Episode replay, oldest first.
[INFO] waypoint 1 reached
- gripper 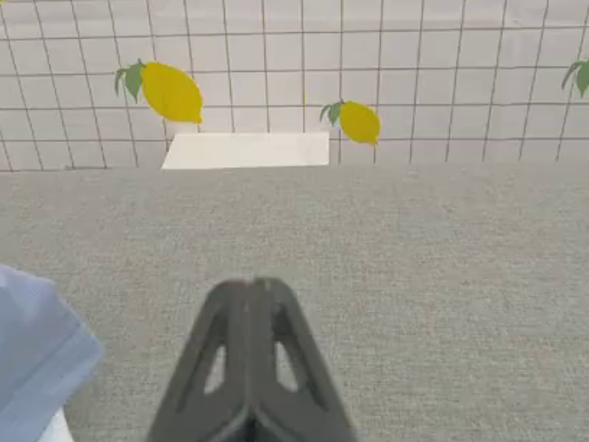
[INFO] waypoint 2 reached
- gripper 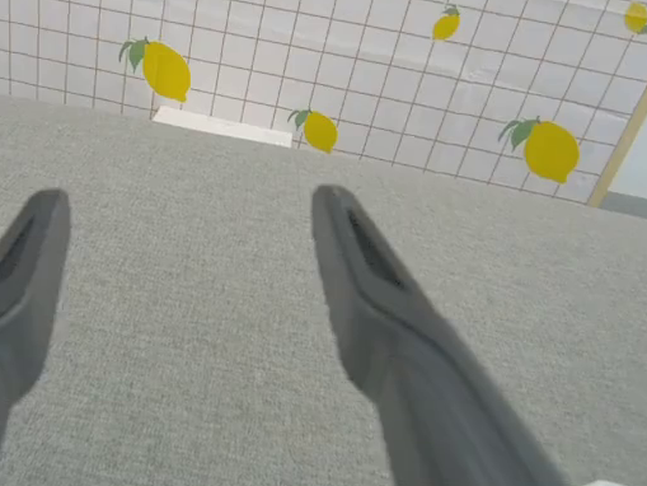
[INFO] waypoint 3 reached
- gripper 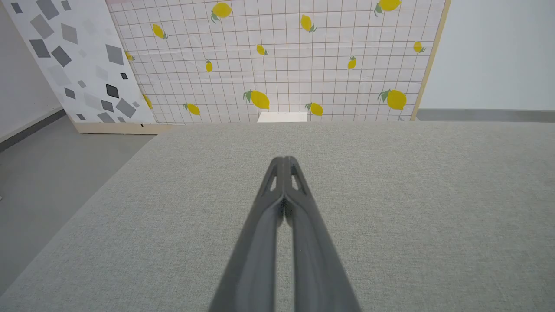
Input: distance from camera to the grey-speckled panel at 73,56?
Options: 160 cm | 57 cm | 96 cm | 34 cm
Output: 96 cm
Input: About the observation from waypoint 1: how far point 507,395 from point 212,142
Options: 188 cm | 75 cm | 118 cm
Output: 75 cm
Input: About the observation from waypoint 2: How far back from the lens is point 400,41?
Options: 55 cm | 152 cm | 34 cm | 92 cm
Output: 92 cm
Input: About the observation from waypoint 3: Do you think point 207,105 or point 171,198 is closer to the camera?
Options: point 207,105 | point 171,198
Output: point 171,198
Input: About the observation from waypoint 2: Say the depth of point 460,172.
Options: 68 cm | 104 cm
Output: 104 cm
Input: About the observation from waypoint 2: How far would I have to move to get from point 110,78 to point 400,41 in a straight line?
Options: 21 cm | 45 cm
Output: 45 cm
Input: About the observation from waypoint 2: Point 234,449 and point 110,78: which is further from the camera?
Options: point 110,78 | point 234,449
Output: point 110,78
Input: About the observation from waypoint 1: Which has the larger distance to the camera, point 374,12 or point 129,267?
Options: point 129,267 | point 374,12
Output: point 374,12
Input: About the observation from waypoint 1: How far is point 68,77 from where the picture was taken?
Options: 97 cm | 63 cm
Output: 97 cm
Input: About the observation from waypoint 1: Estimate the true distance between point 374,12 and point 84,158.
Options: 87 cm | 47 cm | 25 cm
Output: 47 cm
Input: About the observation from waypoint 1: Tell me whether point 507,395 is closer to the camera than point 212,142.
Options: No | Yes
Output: Yes
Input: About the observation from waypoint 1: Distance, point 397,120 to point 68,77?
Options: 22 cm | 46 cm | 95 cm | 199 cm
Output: 46 cm
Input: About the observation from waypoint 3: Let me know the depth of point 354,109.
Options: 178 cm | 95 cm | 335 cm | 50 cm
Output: 95 cm
